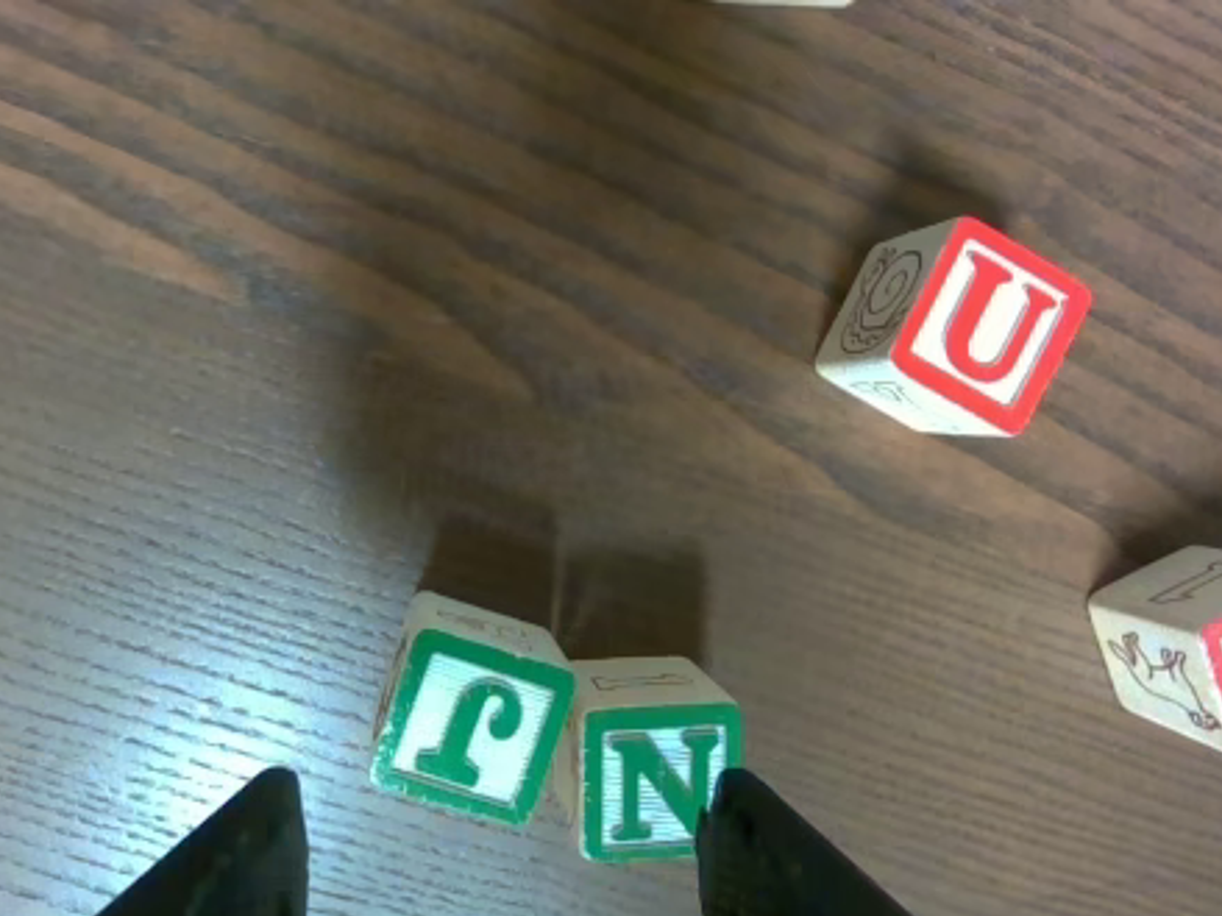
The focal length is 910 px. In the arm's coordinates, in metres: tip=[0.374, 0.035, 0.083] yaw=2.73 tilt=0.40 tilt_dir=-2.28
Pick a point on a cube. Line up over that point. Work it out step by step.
Cube: pixel (474, 708)
Spot straight below the gripper: (446, 672)
Gap right in the picture ≈ 0.005 m
Gap up in the picture ≈ -0.007 m
Picture right, in the arm's axes = (cos(yaw), sin(yaw)) = (cos(2.73), sin(2.73)) = (-0.916, 0.400)
Picture up, in the arm's axes = (-sin(yaw), cos(yaw)) = (-0.400, -0.916)
Move = gap right × picture right + gap up × picture up = 0.005 × (-0.916, 0.400) + (-0.007) × (-0.400, -0.916) = (-0.002, 0.008) m
Goal = tip + move = (0.374, 0.035) + (-0.002, 0.008) = (0.372, 0.043) m
Distance to move = √((-0.002)² + 0.008²) = 0.008 m
Lined up to begin with (within 0.02 m)? 0.008 < 0.02, so yes
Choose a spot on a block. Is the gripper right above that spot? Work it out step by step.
Block: pixel (950, 335)
Spot straight below the gripper: (446, 672)
Gap right in the picture ≈ 0.090 m
Gap up in the picture ≈ 0.059 m
Picture right, in the arm's axes = (cos(yaw), sin(yaw)) = (cos(2.73), sin(2.73)) = (-0.916, 0.400)
Picture up, in the arm's axes = (-sin(yaw), cos(yaw)) = (-0.400, -0.916)
Move = gap right × picture right + gap up × picture up = 0.090 × (-0.916, 0.400) + 0.059 × (-0.400, -0.916) = (-0.106, -0.018) m
Goal = tip + move = (0.374, 0.035) + (-0.106, -0.018) = (0.268, 0.017) m
Distance to move = √((-0.106)² + (-0.018)²) = 0.108 m
Lined up (within 0.02 m)? 0.108 ≥ 0.02, so no
